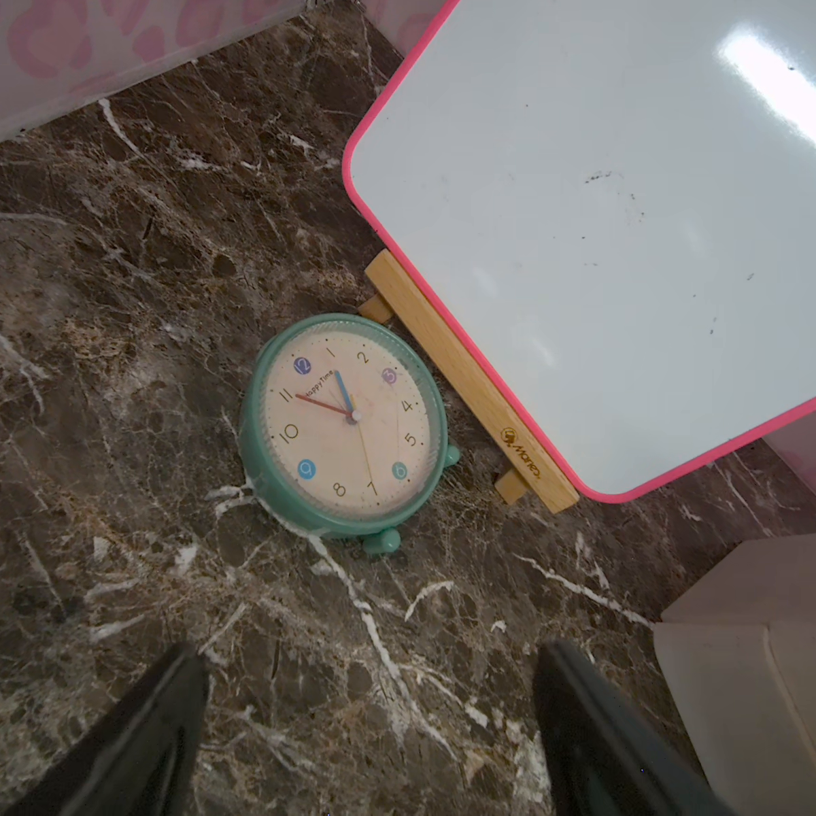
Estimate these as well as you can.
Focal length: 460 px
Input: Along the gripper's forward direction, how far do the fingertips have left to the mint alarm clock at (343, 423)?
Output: 170 millimetres.
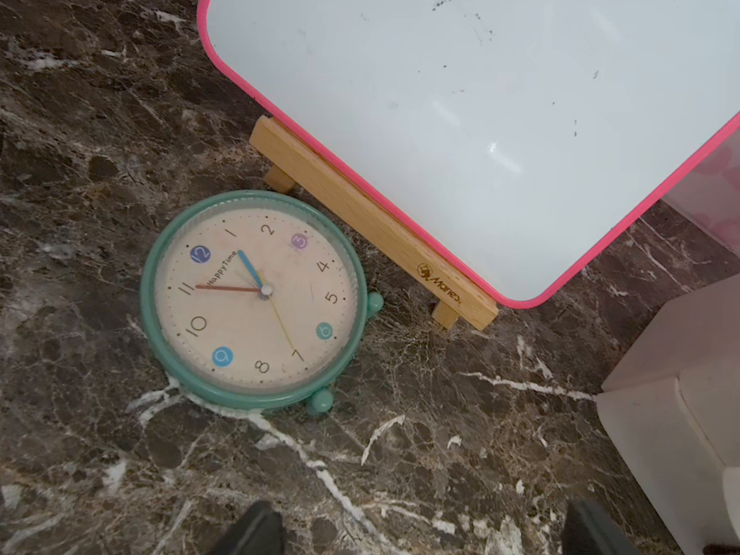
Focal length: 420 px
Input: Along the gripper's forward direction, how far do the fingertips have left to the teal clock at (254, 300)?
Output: 151 millimetres.
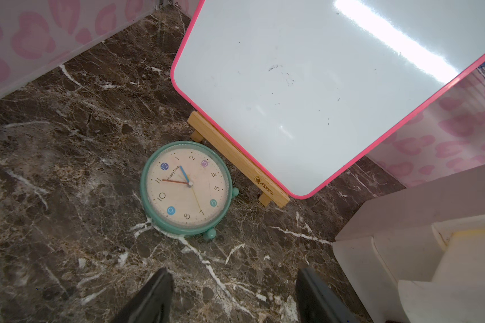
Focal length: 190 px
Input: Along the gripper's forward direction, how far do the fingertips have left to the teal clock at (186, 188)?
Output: 158 millimetres.
